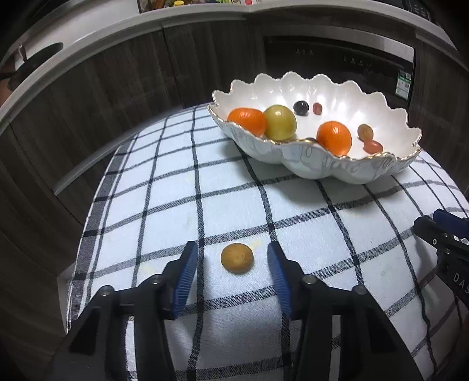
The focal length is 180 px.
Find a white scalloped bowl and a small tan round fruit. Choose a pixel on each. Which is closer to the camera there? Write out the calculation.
White scalloped bowl: at (344, 102), depth: about 24.7 cm
Small tan round fruit: at (236, 258), depth: about 11.8 cm
Depths: 11.8 < 24.7
Answer: small tan round fruit
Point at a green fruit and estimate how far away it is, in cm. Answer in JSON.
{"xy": [280, 118], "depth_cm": 19.5}
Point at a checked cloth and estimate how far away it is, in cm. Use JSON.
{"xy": [179, 183], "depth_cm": 20.1}
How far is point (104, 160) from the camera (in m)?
0.501
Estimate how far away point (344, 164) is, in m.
0.114
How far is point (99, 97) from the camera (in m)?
0.377
